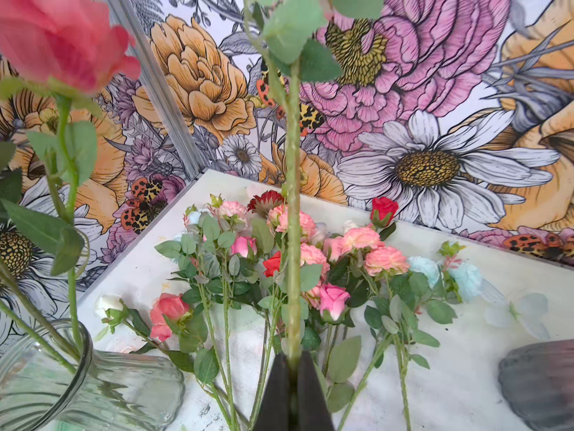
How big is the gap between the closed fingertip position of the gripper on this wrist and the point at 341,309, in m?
0.303

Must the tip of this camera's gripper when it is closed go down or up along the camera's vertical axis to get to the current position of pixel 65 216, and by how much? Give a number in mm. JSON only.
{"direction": "up", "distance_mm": 53}

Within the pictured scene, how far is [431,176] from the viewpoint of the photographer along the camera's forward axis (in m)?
0.456

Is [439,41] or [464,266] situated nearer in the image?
[439,41]

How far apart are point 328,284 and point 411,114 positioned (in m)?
0.297

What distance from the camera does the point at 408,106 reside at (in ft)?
1.301

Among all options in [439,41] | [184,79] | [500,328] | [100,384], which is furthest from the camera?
[184,79]

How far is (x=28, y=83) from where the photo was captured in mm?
140

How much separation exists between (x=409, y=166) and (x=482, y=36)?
200 mm

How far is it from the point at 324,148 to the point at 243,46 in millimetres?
236

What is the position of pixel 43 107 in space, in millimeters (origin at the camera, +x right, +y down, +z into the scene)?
(-439, -181, 451)

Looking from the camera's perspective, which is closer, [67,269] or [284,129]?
[67,269]

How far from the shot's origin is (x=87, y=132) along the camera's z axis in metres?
0.170

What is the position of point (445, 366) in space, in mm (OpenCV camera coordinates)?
(245, 217, 358)

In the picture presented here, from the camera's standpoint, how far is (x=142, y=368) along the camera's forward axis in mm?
318

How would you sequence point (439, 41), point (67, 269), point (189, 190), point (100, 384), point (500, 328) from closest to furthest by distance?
point (67, 269)
point (100, 384)
point (439, 41)
point (500, 328)
point (189, 190)

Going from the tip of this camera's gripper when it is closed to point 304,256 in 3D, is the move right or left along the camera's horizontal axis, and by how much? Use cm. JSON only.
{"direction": "right", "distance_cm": 2.8}

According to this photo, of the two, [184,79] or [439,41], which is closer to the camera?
[439,41]

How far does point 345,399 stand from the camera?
33.6cm

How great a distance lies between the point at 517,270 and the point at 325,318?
37.9 cm

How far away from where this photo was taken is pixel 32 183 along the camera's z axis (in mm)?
451

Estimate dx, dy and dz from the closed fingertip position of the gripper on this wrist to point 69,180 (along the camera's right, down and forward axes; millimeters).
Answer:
(-161, -78, 87)

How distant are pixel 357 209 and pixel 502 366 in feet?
1.188

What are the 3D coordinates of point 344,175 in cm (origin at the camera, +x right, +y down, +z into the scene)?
(13.2, -8.5, 55.4)

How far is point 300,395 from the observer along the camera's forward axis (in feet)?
0.229

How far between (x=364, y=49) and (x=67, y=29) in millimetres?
365

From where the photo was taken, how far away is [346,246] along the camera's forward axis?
420mm
